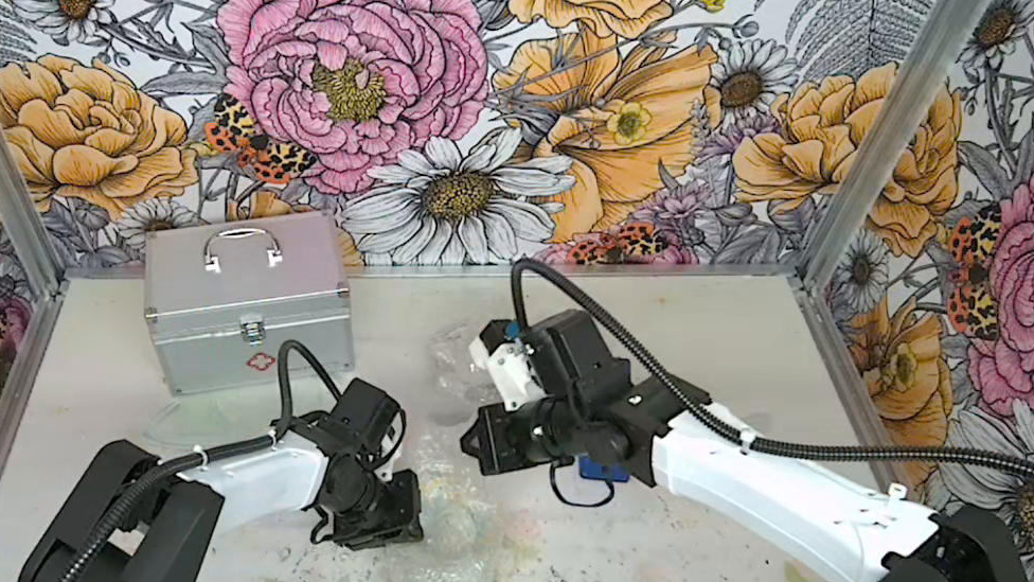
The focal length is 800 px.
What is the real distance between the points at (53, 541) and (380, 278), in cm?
80.9
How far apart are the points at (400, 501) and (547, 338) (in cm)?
27.3
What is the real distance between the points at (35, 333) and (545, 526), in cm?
81.3
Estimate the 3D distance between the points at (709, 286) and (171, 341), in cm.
81.2
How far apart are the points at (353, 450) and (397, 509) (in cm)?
14.7
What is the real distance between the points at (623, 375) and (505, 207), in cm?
55.4
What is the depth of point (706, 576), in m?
0.926
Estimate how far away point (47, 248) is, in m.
1.224
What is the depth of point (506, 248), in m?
1.250
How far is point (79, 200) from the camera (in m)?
1.178
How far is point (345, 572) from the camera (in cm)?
93.2
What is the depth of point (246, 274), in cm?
101.9
